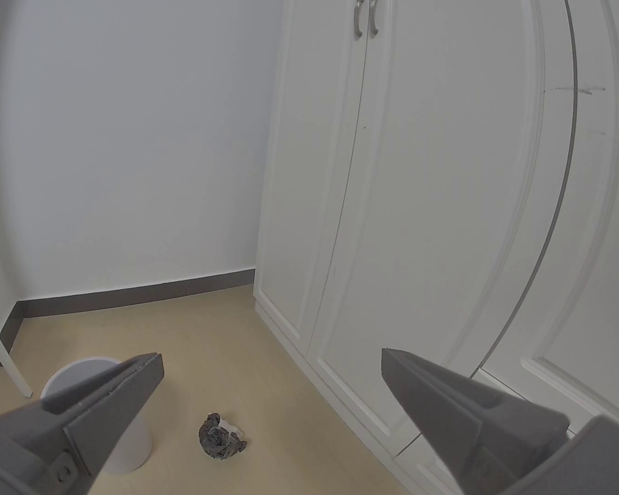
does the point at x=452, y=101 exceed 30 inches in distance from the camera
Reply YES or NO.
NO
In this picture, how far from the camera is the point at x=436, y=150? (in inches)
Around 14.7 inches
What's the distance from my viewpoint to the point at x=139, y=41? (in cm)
Around 50.0 centimetres
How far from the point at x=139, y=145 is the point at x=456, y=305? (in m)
Around 1.019 metres
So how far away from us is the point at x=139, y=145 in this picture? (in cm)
Around 66.4 centimetres
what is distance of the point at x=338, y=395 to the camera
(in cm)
Around 64.1 centimetres
